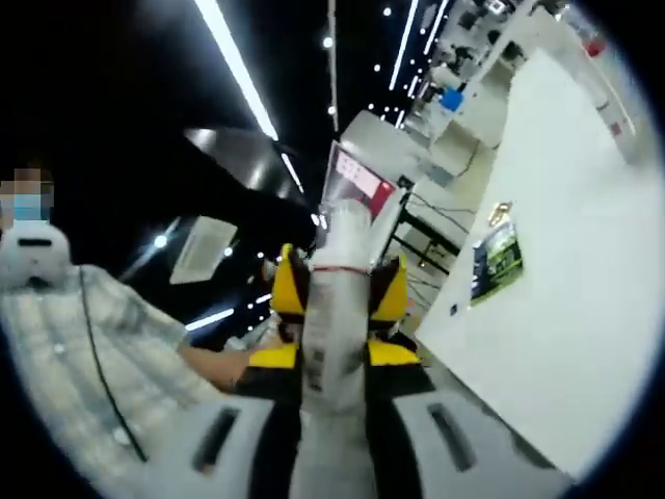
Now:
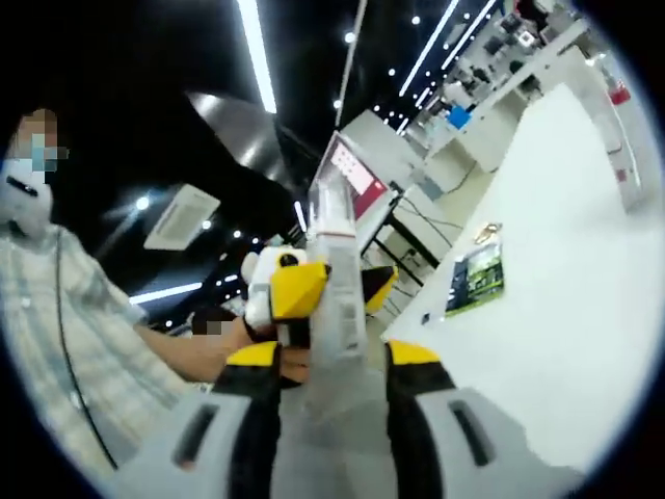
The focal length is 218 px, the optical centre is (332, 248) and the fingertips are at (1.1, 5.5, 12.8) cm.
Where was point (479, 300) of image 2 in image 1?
[501, 284]
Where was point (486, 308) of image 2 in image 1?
[509, 290]
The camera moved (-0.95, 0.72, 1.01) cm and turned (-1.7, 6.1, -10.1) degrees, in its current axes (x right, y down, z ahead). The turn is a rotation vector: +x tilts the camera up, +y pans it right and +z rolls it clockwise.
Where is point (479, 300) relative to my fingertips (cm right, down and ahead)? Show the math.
In image 1: (501, 284)
Lens distortion: too large to triangulate
Depth by eye ≈ 26.5 cm
Right of the camera ≈ 21.9 cm
Down from the camera ≈ 7.9 cm
Offset = (right, down, depth) − fingertips = (21.9, 7.9, 26.5) − (1.1, 5.5, 12.8) = (20.8, 2.4, 13.7) cm
Would the fingertips close on that exact spot? no
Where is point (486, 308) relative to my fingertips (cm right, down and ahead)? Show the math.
In image 1: (509, 290)
Lens distortion: too large to triangulate
Depth by eye ≈ 24.2 cm
Right of the camera ≈ 21.6 cm
Down from the camera ≈ 8.5 cm
Offset = (right, down, depth) − fingertips = (21.6, 8.5, 24.2) − (1.1, 5.5, 12.8) = (20.5, 3.0, 11.4) cm
Would the fingertips close on that exact spot? no
